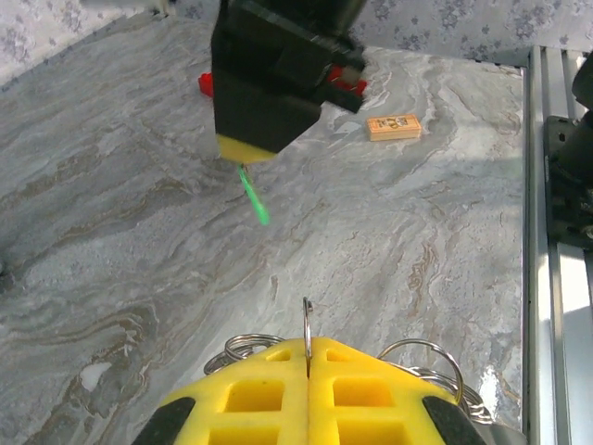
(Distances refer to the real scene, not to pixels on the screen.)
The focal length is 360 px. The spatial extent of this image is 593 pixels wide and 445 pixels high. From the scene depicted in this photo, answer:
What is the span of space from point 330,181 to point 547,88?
0.357 metres

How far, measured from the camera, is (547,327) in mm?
281

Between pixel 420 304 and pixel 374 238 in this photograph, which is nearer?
pixel 420 304

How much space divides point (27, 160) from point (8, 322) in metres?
0.220

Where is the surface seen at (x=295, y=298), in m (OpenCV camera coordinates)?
(-0.005, 0.062, 0.302)

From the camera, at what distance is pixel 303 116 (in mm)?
188

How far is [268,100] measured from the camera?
17.9cm

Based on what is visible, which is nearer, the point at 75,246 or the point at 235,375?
the point at 235,375

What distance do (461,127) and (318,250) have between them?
0.258 metres

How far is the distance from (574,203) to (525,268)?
100 mm

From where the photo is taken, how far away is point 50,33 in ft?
1.948

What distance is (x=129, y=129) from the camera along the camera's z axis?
0.460m

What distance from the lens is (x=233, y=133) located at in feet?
0.629

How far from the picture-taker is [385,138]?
430mm

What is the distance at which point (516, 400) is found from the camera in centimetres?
24.7

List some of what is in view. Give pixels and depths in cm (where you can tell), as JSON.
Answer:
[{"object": "keyring", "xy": [307, 319]}, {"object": "red block", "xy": [347, 88], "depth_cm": 16.1}, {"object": "green key", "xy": [252, 199]}, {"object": "small tan box", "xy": [393, 128], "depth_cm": 42.5}]

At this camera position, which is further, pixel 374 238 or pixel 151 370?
pixel 374 238

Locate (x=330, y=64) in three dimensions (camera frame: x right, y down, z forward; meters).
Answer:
(0.012, -0.066, 0.150)
